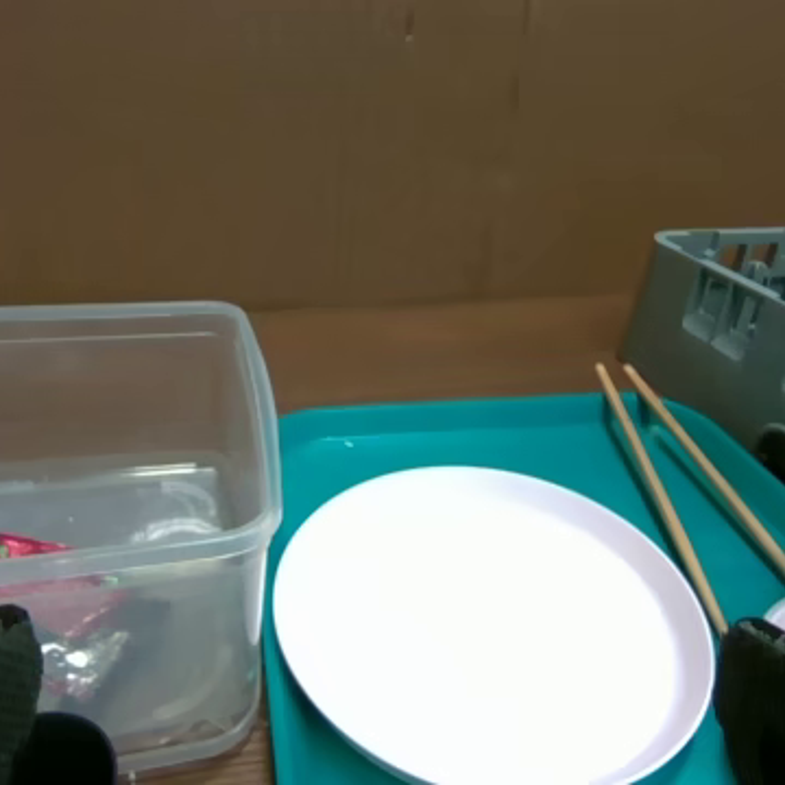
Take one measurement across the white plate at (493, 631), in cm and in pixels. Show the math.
Physical size ≈ 18.5 cm
Edge pixels: (275, 625), (705, 625)
Apparent size = 705 - 275 = 430 px
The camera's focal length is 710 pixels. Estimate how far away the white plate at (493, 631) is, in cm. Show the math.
Depth = focal length · physical size / apparent size = 710 · 18.5 / 430 = 30.5 cm
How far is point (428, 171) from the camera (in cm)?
60.0
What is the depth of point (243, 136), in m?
0.546
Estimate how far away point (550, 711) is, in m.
0.279
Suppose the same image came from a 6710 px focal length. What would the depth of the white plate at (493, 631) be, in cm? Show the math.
Depth = focal length · physical size / apparent size = 6710 · 18.5 / 430 = 288.7 cm
